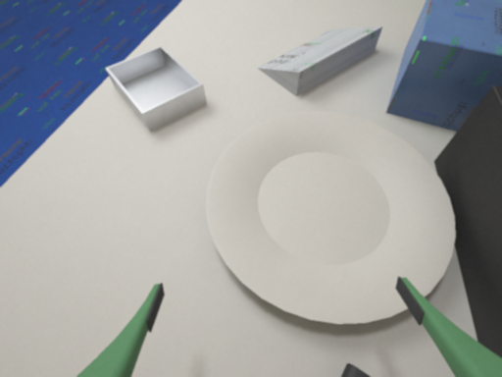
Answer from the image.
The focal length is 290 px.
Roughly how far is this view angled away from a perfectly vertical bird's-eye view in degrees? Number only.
34
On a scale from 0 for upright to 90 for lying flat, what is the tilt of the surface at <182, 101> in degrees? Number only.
0
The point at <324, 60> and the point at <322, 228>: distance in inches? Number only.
6.7
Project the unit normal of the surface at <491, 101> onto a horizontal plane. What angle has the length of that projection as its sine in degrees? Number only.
90
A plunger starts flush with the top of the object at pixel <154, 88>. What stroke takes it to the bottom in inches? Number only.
0.8
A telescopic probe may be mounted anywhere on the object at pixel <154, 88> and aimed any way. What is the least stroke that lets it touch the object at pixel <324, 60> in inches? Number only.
2.9
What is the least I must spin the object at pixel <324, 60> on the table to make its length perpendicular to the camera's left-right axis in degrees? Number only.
54
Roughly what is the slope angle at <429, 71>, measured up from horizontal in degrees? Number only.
90
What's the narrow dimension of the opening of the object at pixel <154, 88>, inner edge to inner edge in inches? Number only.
2.3
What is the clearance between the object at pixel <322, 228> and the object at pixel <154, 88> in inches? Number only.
2.6
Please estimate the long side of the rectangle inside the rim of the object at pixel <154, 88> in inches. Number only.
3.1
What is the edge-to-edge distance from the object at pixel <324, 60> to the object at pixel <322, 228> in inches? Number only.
1.5
